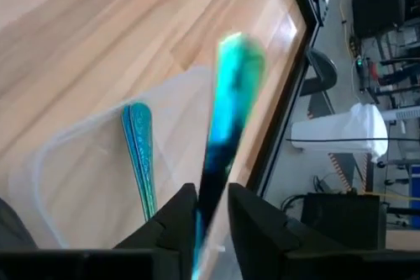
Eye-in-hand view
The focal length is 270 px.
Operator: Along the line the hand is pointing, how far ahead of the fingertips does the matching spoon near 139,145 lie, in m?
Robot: 0.101 m from the fingertips.
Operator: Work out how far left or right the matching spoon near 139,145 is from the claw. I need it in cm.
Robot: Roughly 4.9 cm to the left for the matching spoon near 139,145.
